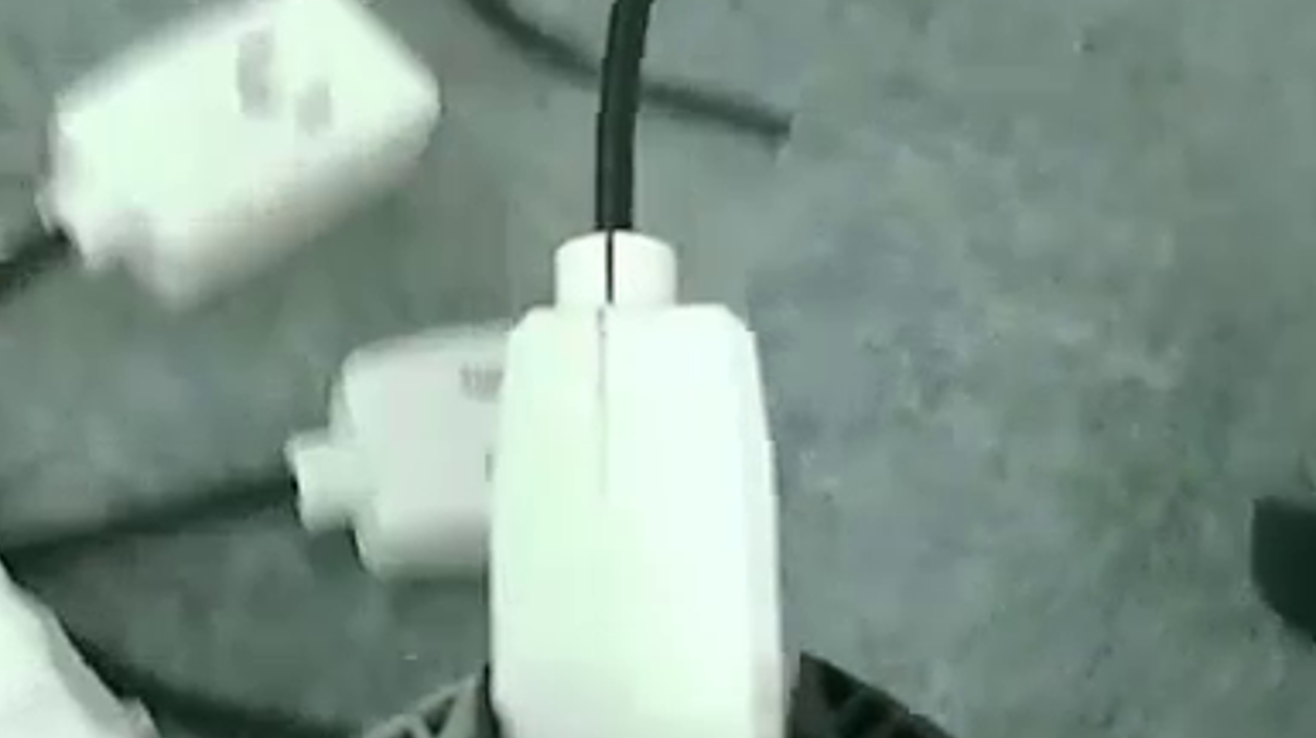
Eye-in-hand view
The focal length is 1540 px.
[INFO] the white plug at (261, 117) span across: 35 mm
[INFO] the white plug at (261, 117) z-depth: 224 mm
